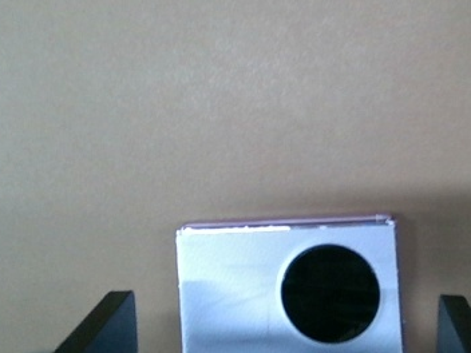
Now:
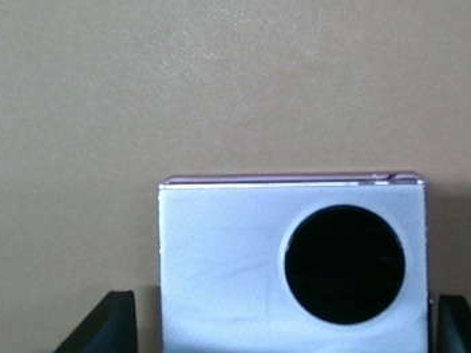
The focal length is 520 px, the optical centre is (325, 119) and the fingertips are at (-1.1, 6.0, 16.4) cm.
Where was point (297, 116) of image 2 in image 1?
[290, 166]
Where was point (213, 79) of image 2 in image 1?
[218, 137]
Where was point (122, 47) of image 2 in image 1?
[139, 111]
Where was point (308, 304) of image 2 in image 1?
[302, 326]
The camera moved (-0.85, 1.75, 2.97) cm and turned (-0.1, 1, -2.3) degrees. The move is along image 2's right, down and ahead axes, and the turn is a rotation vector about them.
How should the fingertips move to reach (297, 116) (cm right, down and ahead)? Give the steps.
Match in image 1: (290, 166)
Lens distortion: small
Corrected for the turn = (290, 166) rotated by (0.1, -1, 2.3) degrees = (279, 164)
Shift in y = 164 − 116 = 48 px
Pixels from centre = 164 − 119 = 45 px
Depth = (focal length × move down − pixels from centre × move ahead) / shift = (520 × 1.75 − 45 × 2.97) / 48 = (910 − 133.65) / 48 = 776.35 / 48 = 16.2 cm
Right of the camera = (x − centre x) × depth / focal length = (297 − 325) × 16.2 / 520 = -0.9 cm
Down from the camera = (y − centre y) × depth / focal length = (116 − 119) × 16.2 / 520 = -0.1 cm
Offset = (right, down, depth) − fingertips = (-0.9, -0.1, 16.2) − (-1.1, 6.0, 16.4) = (0.2, -6.1, -0.2) cm
Would the fingertips close on that exact spot? no
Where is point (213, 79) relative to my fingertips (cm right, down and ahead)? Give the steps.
Match in image 1: (218, 137)
Lens distortion: small
Corrected for the turn = (218, 137) rotated by (0.1, -1, 2.3) degrees = (208, 132)
Shift in y = 132 − 79 = 53 px
Pixels from centre = 132 − 119 = 13 px
Depth = (focal length × move down − pixels from centre × move ahead) / shift = (520 × 1.75 − 13 × 2.97) / 53 = (910 − 38.61) / 53 = 871.39 / 53 = 16.4 cm
Right of the camera = (x − centre x) × depth / focal length = (213 − 325) × 16.4 / 520 = -3.5 cm
Down from the camera = (y − centre y) × depth / focal length = (79 − 119) × 16.4 / 520 = -1.3 cm
Offset = (right, down, depth) − fingertips = (-3.5, -1.3, 16.4) − (-1.1, 6.0, 16.4) = (-2.4, -7.3, 0.0) cm
Would the fingertips close on that exact spot? no
